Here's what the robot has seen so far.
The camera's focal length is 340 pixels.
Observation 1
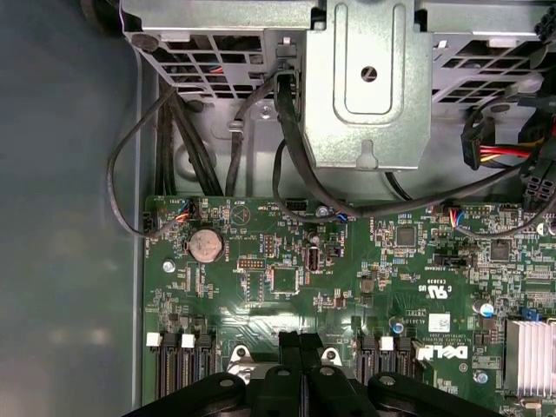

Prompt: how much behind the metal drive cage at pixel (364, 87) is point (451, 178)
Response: 3.7 in, approximately.

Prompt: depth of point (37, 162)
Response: I'd say 4.9 in.

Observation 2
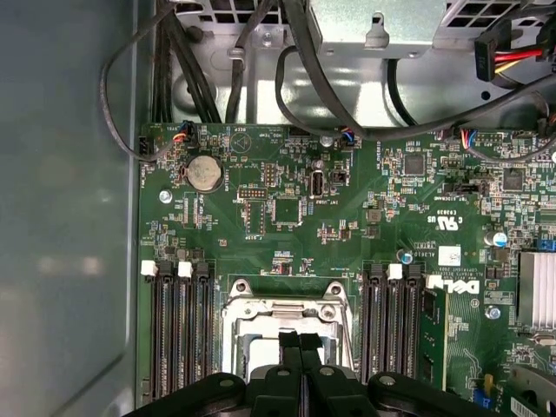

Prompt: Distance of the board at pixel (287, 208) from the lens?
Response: The depth is 8.0 in.

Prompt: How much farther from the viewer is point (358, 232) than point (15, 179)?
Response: I'd say 3.4 in.

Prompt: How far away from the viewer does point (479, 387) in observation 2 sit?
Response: The depth is 7.9 in.

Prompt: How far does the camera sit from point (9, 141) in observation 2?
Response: About 4.4 in from the camera.

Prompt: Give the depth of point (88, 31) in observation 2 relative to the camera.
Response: Roughly 6.0 in.

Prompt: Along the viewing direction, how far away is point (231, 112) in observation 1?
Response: 9.0 in from the camera.

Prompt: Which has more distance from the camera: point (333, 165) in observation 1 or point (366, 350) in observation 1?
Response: I think point (366, 350) in observation 1.

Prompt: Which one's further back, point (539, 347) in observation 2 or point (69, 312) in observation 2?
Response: Point (539, 347) in observation 2 sits farther back.

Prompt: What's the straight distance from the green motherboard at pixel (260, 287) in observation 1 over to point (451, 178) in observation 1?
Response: Around 5.6 in, point to point.

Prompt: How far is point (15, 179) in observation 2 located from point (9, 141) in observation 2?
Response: ~0.5 in

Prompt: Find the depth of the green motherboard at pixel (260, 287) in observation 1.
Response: The camera is 8.4 in from the green motherboard at pixel (260, 287) in observation 1.

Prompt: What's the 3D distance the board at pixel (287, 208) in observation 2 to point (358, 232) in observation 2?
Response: Roughly 1.8 in.

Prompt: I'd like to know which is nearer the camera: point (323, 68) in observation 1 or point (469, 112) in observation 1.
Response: I'd say point (323, 68) in observation 1.

